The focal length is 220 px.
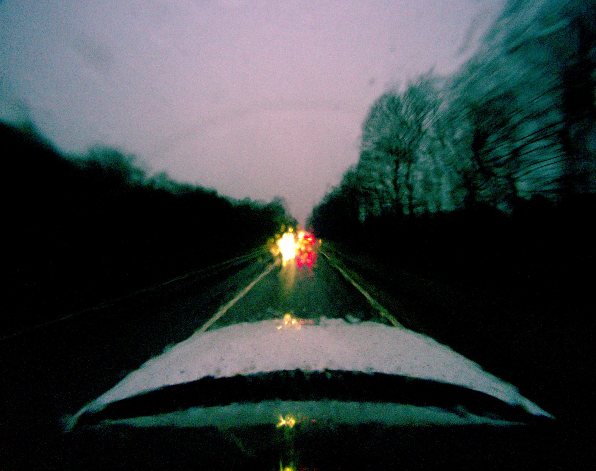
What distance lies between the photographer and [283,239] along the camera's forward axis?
152 feet

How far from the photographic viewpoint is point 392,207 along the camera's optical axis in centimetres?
2348

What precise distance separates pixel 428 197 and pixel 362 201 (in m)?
7.25

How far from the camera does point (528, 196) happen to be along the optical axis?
33.5 ft

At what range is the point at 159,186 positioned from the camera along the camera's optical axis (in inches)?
1120

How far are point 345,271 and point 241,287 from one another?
466cm

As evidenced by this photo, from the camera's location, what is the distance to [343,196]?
127 feet

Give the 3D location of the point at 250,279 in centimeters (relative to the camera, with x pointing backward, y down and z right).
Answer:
(-745, 148, -174)

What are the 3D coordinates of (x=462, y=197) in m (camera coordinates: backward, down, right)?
(-14.64, -2.40, 10.52)

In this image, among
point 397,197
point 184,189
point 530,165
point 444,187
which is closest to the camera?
point 530,165

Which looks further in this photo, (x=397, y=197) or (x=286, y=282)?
(x=397, y=197)

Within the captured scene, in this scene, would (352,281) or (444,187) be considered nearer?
(352,281)

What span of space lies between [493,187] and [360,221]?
2378 centimetres

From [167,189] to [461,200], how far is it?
32.3m

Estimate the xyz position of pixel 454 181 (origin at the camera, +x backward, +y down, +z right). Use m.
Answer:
(-12.91, -2.99, 8.84)

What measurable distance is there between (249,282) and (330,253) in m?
12.4

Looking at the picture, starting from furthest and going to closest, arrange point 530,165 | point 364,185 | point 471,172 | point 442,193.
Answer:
point 364,185, point 442,193, point 471,172, point 530,165

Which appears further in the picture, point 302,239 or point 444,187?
point 302,239

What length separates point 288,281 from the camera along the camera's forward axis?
24.0 ft

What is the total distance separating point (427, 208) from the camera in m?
18.3

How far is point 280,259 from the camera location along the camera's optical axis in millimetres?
14512

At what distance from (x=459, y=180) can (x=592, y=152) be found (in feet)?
28.4

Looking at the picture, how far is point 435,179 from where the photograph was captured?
746 inches
